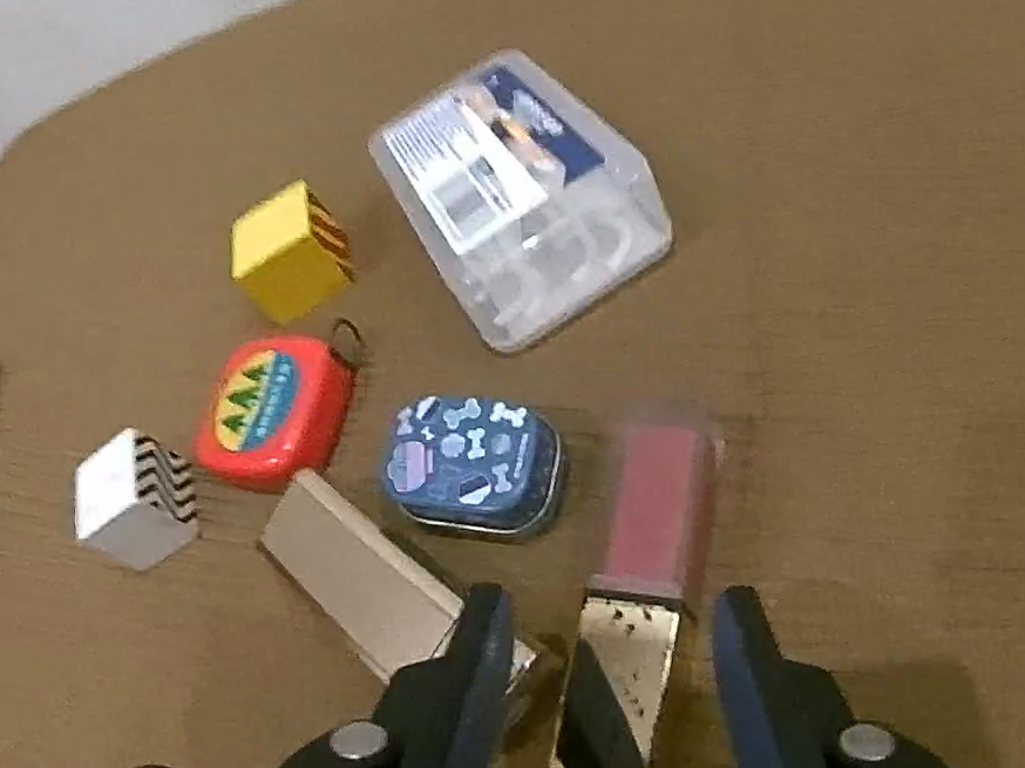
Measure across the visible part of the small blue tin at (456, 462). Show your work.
True span ≈ 4.1 cm
Opposite edges: (387, 453), (563, 478)
Apparent span = √((563 - 387)² + (478 - 453)²) = 178 px
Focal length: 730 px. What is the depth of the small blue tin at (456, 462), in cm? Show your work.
Depth = focal length · true span / apparent span = 730 · 4.1 / 178 = 16.8 cm
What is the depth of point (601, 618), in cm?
13.2
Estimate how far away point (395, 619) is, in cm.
14.5
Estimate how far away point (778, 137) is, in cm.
20.8
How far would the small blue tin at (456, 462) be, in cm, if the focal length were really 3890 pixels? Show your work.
Depth = focal length · true span / apparent span = 3890 · 4.1 / 178 = 89.6 cm
